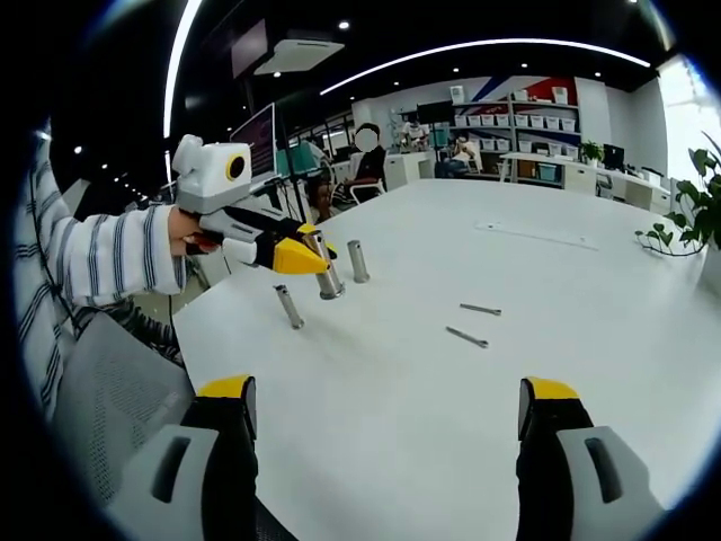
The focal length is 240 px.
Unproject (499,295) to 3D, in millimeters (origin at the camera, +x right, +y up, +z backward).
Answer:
(162, -27, -284)

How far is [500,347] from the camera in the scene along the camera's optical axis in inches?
8.47

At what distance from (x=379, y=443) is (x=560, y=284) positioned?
1.028 ft

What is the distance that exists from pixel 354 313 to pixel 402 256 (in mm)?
162

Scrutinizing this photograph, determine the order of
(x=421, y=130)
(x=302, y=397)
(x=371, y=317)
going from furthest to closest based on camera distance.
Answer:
(x=421, y=130) > (x=371, y=317) > (x=302, y=397)

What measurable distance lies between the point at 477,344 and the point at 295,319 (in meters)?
0.222

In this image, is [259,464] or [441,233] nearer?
[259,464]

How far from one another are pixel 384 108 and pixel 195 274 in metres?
5.475

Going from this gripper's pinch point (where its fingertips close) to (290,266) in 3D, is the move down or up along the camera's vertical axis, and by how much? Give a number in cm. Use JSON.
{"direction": "up", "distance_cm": 6.9}

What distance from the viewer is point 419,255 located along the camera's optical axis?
420mm

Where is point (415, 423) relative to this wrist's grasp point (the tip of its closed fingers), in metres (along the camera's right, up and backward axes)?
(0.028, -0.060, -0.043)

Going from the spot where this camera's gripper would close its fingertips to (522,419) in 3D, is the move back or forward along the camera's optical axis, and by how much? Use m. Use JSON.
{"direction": "back", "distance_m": 0.049}

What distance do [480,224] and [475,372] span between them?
39.3 cm

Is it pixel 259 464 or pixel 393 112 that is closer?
pixel 259 464

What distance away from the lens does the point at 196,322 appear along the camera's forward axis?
1.152 ft

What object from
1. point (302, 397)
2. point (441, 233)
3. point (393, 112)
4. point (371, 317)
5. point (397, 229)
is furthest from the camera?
point (393, 112)

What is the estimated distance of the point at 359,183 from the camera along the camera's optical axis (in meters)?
2.143

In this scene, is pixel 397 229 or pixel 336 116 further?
pixel 336 116

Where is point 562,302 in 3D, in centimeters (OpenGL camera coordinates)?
(24.5, -3.5, -24.2)

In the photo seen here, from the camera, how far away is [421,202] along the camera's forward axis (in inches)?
28.66

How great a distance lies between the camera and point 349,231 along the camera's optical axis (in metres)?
0.591

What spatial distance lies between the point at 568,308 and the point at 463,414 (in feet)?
0.653

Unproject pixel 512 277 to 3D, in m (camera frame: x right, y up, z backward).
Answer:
(0.200, -0.003, -0.311)

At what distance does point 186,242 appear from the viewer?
196mm

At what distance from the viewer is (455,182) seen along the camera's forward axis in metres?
0.963

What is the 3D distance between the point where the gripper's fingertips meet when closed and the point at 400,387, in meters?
0.090

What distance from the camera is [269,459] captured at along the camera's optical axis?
0.482ft
